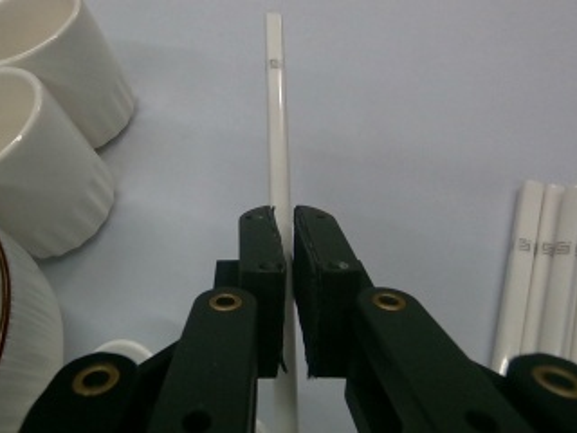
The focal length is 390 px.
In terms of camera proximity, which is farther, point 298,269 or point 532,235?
point 532,235

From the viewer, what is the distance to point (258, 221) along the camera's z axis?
0.10 meters

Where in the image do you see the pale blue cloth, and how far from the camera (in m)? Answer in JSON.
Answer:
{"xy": [428, 100], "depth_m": 0.213}

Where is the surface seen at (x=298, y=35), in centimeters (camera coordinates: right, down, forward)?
(0.6, -11.6, 25.2)

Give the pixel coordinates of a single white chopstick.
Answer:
(278, 116)

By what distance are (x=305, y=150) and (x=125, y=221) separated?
0.328 ft

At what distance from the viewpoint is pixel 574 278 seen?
0.490ft

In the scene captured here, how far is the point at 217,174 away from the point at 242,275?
13.5 cm

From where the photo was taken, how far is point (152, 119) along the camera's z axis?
229mm

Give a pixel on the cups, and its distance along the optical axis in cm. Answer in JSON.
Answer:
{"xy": [13, 154], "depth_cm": 13.4}

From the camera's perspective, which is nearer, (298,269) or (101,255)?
(298,269)

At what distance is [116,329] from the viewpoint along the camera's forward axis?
167mm

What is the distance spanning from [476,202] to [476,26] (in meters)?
0.12

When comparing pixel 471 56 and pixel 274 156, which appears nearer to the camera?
pixel 274 156

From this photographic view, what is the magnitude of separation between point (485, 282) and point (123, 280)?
0.16 metres

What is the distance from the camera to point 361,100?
0.716 ft

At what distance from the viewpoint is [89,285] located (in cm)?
17.9

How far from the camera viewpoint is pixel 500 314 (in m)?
0.15

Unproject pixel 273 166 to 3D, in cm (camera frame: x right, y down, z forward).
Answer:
(-0.5, -1.5, 11.7)

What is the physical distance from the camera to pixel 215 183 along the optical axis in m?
0.20
